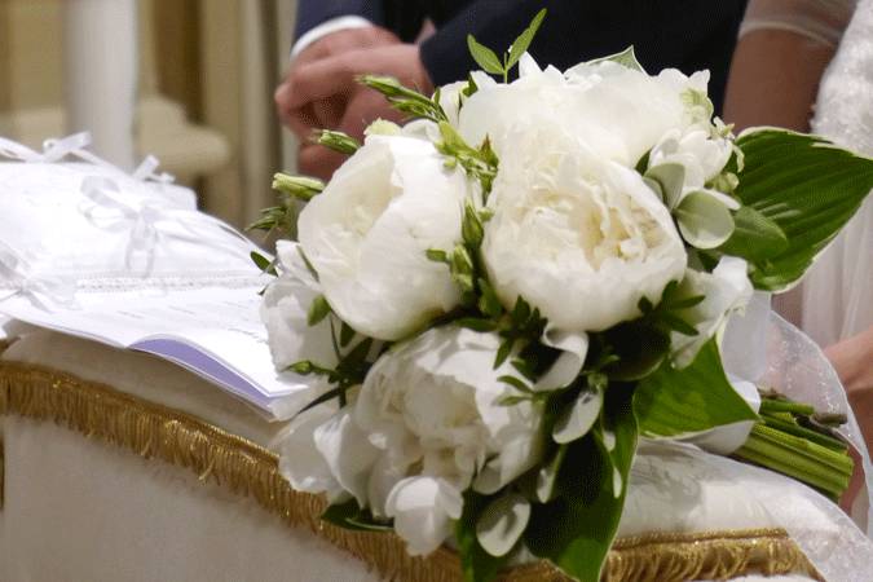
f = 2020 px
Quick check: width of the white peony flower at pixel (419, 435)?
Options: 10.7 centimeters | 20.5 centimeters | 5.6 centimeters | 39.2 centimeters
10.7 centimeters
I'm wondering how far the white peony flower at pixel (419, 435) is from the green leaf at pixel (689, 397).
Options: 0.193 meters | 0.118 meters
0.118 meters
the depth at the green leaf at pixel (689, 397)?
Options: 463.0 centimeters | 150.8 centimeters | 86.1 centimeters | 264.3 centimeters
86.1 centimeters
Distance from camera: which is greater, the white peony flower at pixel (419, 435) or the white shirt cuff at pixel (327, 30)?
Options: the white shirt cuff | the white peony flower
the white shirt cuff
